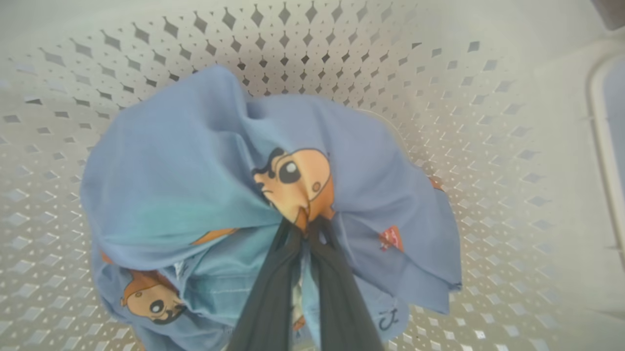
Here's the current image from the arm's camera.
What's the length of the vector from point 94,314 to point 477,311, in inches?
11.7 in.

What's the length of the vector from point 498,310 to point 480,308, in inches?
0.7 in.

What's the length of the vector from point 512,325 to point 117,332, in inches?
12.5 in.

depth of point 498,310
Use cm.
20.5 cm.

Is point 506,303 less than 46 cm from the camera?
Yes.

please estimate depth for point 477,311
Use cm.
20.6 cm.

